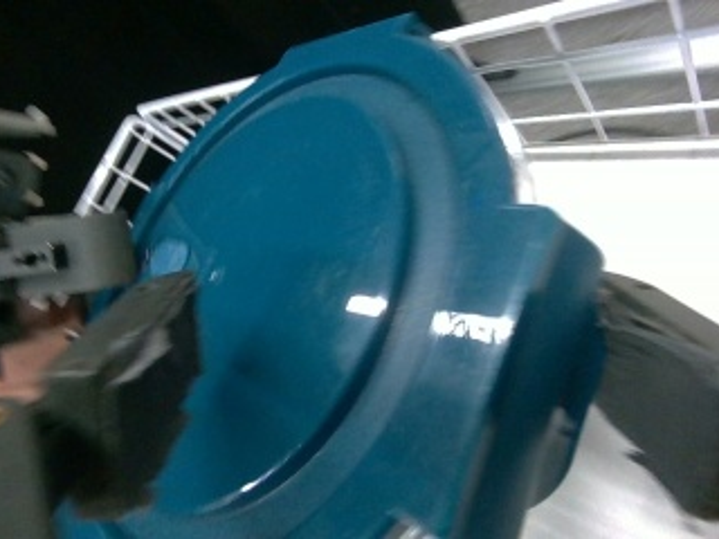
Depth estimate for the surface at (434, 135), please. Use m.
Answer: 0.087
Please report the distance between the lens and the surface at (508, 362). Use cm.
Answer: 7.1
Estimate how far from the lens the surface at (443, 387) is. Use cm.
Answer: 6.4
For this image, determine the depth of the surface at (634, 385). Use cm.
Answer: 7.1
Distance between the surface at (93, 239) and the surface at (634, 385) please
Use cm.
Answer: 14.1
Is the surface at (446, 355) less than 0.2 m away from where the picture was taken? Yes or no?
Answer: Yes
